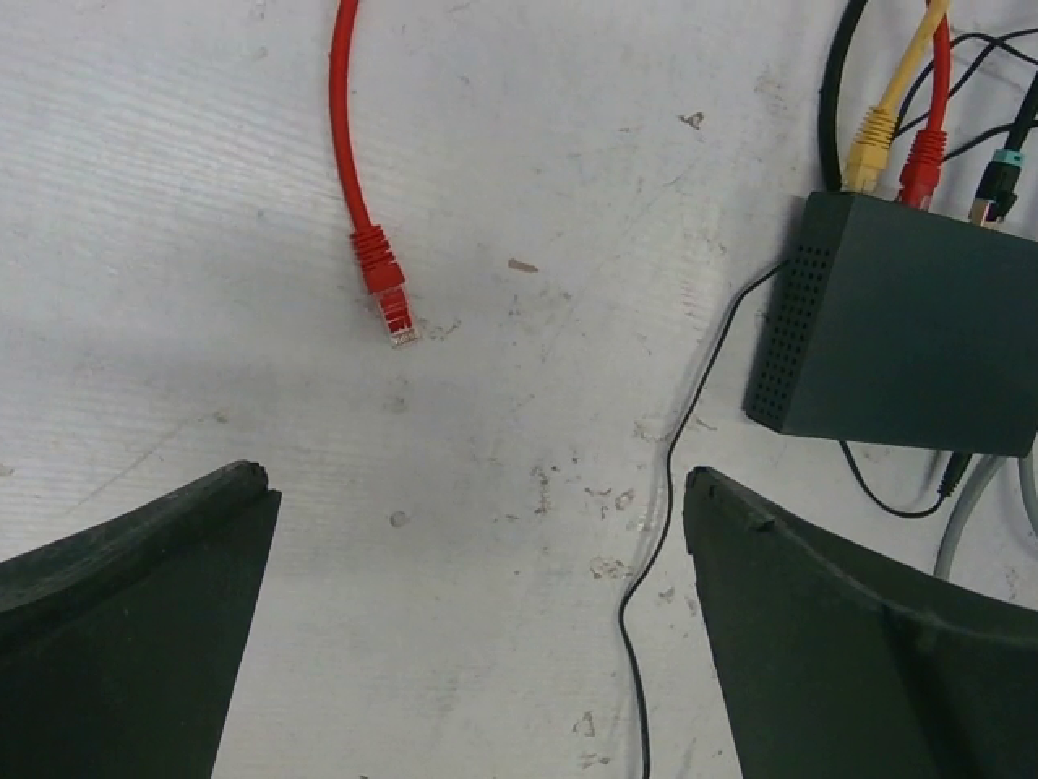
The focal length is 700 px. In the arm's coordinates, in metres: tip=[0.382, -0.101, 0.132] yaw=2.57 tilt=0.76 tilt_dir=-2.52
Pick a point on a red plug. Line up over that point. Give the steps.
Red plug: at (920, 177)
Where the gripper would land: (380, 383)
Gap right in the image: about 0.218 m
Gap up in the image: about 0.082 m
Image right, in the arm's axes = (cos(yaw), sin(yaw)) = (cos(2.57), sin(2.57)) = (-0.841, 0.541)
Image up, in the arm's axes = (-sin(yaw), cos(yaw)) = (-0.541, -0.841)
Move = gap right * image right + gap up * image up = 0.218 * (-0.841, 0.541) + 0.082 * (-0.541, -0.841) = (-0.228, 0.049) m
Goal = tip + move = (0.382, -0.101) + (-0.228, 0.049) = (0.154, -0.052) m
Distance to move = sqrt((-0.228)^2 + 0.049^2) = 0.233 m
Lined up to begin with (within 0.02 m)? 0.233 >= 0.02, so no
